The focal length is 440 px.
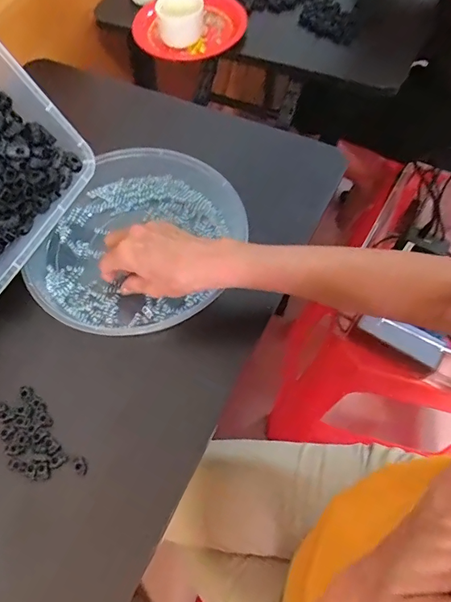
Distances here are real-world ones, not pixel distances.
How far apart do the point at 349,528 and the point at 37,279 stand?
0.393 meters

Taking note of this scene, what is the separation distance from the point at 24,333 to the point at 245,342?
251 mm

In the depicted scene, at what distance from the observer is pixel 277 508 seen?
493mm

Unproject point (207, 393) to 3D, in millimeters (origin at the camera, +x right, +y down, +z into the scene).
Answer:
(-23, 111, 519)

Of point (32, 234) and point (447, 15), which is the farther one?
point (447, 15)

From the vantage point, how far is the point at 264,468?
51.3cm

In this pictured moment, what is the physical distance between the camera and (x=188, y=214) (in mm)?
507

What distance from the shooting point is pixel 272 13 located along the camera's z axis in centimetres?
72.0

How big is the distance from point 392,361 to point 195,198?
0.420 metres

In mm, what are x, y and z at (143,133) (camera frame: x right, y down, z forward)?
(-134, -264, 693)

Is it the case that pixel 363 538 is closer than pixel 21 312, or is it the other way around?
pixel 363 538

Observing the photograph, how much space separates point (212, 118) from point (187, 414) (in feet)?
1.313

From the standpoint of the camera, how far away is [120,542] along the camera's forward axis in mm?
472

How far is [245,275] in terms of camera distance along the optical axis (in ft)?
1.268

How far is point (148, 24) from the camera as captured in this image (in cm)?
65.6

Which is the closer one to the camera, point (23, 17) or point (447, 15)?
point (23, 17)

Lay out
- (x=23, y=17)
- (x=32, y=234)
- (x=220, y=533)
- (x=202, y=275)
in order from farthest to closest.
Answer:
(x=23, y=17), (x=220, y=533), (x=32, y=234), (x=202, y=275)

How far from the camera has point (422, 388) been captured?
72.6cm

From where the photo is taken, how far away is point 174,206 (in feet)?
1.675

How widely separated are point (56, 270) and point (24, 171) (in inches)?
4.18

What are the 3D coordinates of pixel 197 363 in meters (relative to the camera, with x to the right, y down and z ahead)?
(-0.035, 0.075, 0.513)

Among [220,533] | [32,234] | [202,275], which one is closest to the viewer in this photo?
[202,275]

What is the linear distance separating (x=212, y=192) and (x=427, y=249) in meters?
0.426
